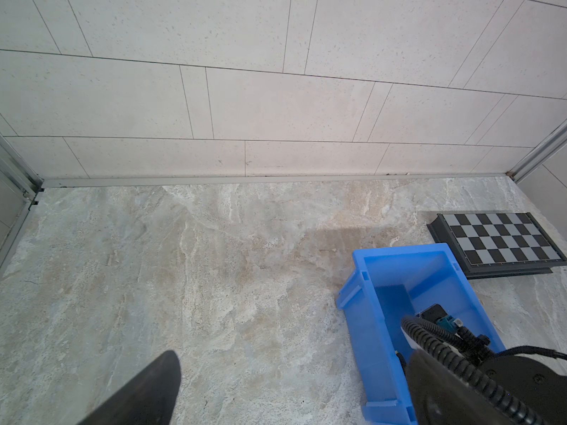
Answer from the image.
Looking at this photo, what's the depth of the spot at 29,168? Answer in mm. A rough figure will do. 462
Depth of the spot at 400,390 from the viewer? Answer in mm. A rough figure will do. 239
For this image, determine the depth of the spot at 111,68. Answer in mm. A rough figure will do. 366
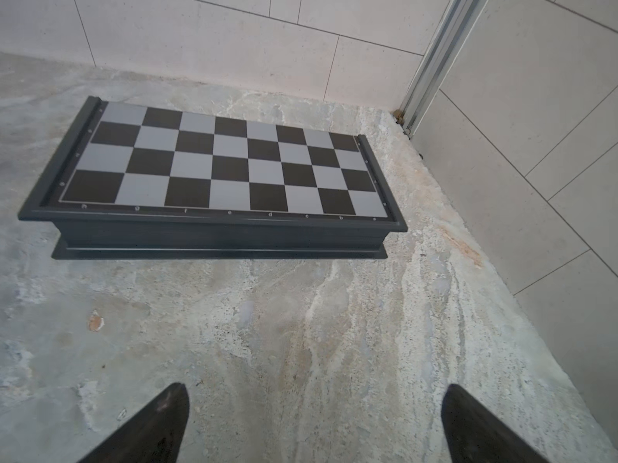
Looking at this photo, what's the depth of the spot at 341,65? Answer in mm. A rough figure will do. 420
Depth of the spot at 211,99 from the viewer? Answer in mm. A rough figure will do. 335
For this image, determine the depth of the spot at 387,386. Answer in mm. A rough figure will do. 172
